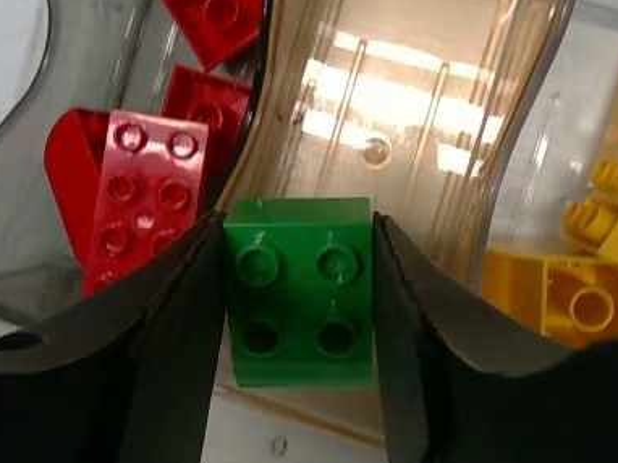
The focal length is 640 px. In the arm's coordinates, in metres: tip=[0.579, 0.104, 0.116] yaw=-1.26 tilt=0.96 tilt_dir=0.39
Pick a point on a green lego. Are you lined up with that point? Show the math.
Green lego: at (300, 297)
Going straight down, the gripper lands at: (300, 230)
Error right in the image: about 0.002 m
Error up in the image: about -0.013 m
Image right, in the arm's axes = (cos(yaw), sin(yaw)) = (cos(-1.26), sin(-1.26)) = (0.306, -0.952)
Image up, in the arm's axes = (-sin(yaw), cos(yaw)) = (0.952, 0.306)
Move = error right * image right + error up * image up = 0.002 * (0.306, -0.952) + (-0.013) * (0.952, 0.306) = (-0.012, -0.006) m
Goal = tip + move = (0.579, 0.104) + (-0.012, -0.006) = (0.567, 0.098) m
Distance to move = sqrt((-0.012)^2 + (-0.006)^2) = 0.013 m
Lined up (within 0.02 m)? 0.013 < 0.02, so yes
